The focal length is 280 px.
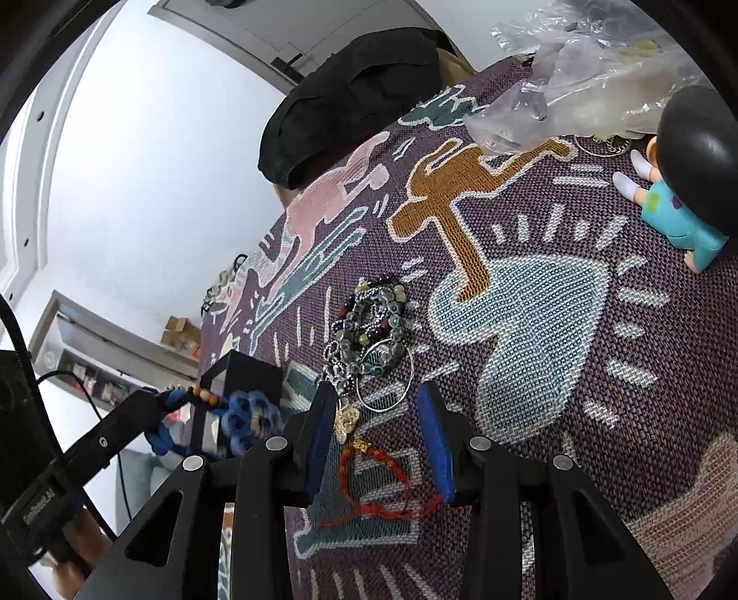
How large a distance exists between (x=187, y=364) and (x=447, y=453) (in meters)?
3.02

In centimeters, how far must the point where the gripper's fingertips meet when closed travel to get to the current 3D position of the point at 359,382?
7.1

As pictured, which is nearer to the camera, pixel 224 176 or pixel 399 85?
pixel 399 85

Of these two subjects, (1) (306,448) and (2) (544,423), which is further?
(2) (544,423)

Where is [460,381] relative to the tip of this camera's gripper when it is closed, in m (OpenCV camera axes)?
(0.046, -0.002, 0.019)

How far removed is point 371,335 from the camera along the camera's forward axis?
0.670 ft

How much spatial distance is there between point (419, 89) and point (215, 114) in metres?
1.37

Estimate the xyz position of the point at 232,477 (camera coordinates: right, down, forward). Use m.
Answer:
(-0.039, 0.044, 0.063)

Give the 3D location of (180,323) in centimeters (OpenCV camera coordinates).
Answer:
(-176.8, 5.0, 216.7)

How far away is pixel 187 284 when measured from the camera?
75.39 inches

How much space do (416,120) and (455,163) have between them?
0.13 m

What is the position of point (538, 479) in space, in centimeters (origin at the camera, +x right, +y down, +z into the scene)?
(4.6, 4.5, 6.0)

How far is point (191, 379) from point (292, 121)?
2.89 metres

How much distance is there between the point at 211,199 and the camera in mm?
1467

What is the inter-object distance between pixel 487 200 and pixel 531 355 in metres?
0.12

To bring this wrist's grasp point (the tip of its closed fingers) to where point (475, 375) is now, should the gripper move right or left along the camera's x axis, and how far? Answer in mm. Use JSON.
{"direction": "right", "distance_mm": 53}

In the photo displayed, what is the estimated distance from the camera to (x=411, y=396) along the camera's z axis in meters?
0.17

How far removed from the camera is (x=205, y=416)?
0.897 feet

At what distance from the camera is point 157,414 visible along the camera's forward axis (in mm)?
105

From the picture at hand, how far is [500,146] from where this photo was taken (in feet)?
0.54

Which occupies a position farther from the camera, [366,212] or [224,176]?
[224,176]

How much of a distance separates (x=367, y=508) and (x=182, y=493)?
12.9 centimetres

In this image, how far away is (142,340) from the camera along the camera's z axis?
2069 millimetres

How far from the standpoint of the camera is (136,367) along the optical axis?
2.20m

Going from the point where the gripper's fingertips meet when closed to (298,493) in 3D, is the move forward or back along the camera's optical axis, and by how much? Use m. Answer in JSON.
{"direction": "back", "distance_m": 0.066}

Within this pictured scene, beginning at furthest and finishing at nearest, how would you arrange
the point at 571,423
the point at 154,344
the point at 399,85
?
the point at 154,344
the point at 399,85
the point at 571,423

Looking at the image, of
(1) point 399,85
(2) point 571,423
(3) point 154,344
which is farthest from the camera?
(3) point 154,344
